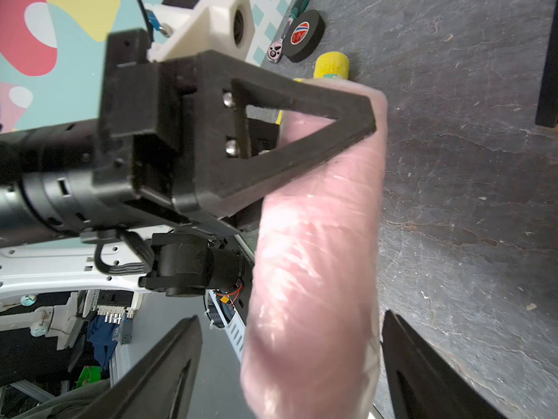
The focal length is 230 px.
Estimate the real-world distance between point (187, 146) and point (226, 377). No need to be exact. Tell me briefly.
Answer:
Point (187, 146) and point (226, 377) sit about 0.41 m from each other.
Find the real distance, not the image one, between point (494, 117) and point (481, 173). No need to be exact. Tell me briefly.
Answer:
A straight line from point (494, 117) to point (481, 173) would be 0.06 m long.
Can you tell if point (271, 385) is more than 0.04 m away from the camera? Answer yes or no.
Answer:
yes
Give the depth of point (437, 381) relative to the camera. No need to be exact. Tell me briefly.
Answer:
Measured from the camera, point (437, 381) is 0.06 m away.
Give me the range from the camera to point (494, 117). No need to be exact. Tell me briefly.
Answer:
In camera coordinates, point (494, 117) has a depth of 0.22 m.
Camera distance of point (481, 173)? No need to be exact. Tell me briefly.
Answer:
Along the camera's viewing axis, point (481, 173) is 0.22 m out.
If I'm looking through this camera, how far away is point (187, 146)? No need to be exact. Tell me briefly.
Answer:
Relative to the camera, point (187, 146) sits at a depth of 0.09 m.
